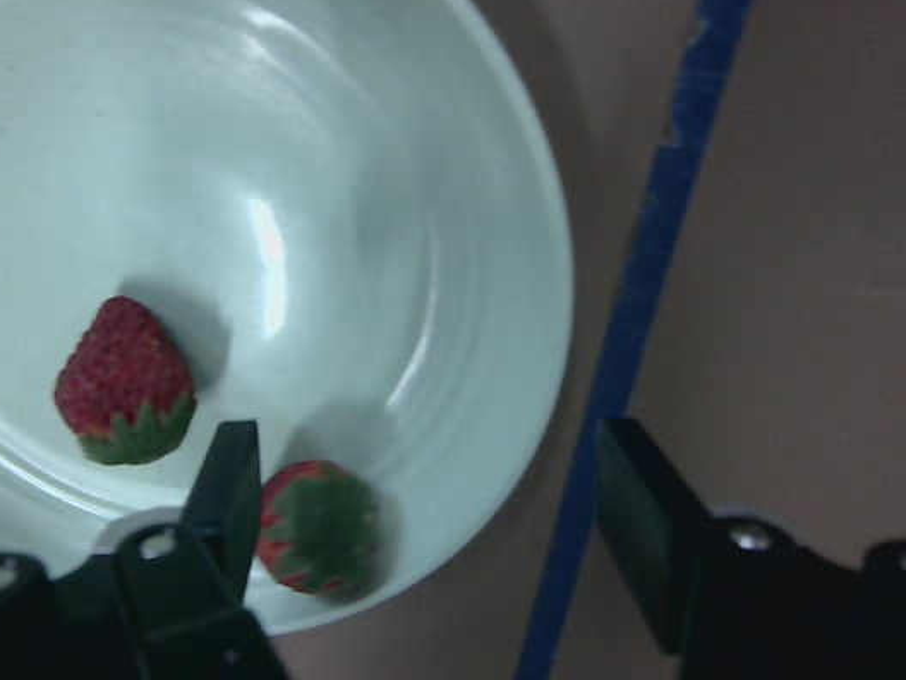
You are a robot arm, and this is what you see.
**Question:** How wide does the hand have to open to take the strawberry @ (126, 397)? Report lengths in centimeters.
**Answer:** About 3.0 cm.

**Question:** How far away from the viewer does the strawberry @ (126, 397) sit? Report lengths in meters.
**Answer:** It's about 0.184 m away.

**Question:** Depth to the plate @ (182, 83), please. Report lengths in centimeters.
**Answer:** The camera is 17.3 cm from the plate @ (182, 83).

